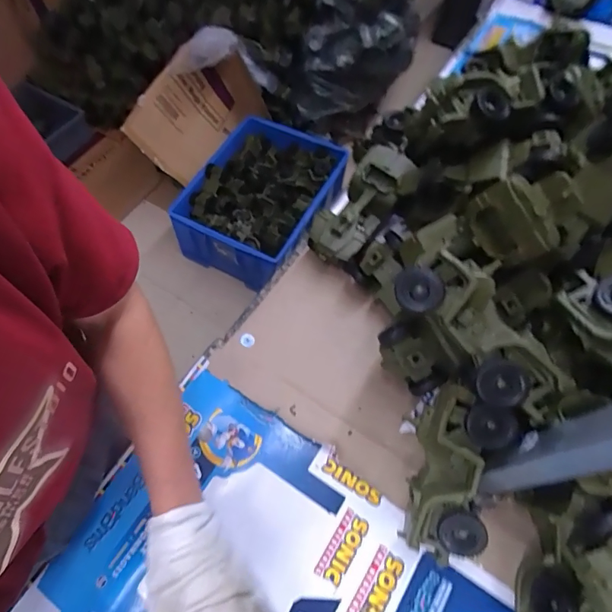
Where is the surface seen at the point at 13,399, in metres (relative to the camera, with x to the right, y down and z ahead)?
(-0.163, 0.052, 0.216)

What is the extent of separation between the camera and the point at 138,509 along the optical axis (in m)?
0.49

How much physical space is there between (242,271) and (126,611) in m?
1.09

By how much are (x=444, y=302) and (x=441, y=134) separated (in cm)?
22.2

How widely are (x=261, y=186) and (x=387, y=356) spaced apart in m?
1.06

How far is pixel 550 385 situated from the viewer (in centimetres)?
41.7

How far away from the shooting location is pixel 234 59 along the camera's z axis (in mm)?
1372

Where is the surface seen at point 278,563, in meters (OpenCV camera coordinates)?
(-0.034, 0.297, 0.479)

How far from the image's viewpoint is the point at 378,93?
5.285 feet

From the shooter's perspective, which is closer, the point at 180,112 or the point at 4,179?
the point at 4,179

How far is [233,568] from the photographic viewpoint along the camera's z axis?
0.37m

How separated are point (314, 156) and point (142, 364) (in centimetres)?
125.3

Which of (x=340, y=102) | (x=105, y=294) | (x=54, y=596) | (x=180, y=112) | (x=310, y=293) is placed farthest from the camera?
(x=340, y=102)

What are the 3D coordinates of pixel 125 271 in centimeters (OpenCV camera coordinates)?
(-14.7, -2.7, 33.1)

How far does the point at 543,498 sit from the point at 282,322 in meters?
0.37

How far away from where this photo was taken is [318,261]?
2.261 feet

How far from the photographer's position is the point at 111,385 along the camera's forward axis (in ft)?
1.19

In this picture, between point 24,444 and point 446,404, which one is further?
point 446,404

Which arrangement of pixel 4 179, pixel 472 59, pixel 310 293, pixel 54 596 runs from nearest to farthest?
pixel 4 179 < pixel 54 596 < pixel 310 293 < pixel 472 59

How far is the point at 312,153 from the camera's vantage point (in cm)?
148.3

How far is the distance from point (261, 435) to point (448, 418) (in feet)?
0.75

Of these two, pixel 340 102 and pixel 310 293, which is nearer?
pixel 310 293

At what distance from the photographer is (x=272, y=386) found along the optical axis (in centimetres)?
57.8
